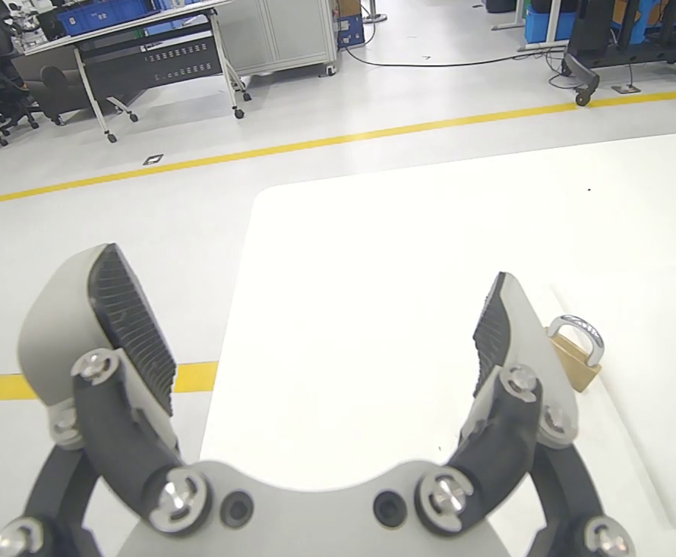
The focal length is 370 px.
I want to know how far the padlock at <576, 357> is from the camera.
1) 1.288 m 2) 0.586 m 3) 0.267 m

3)

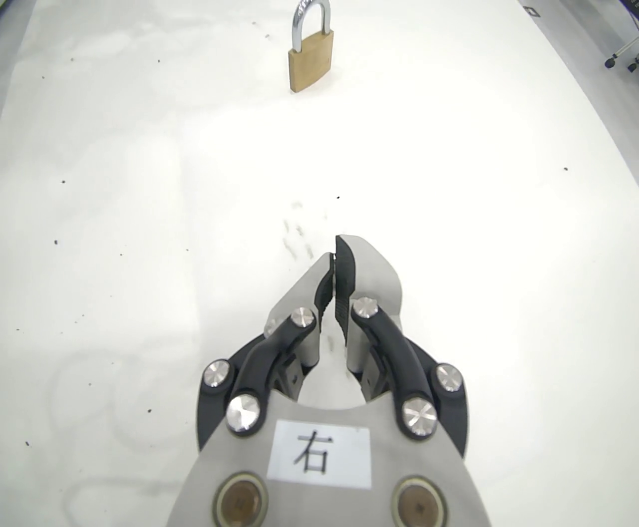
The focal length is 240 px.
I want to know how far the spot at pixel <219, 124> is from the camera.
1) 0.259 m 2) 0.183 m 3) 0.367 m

2)

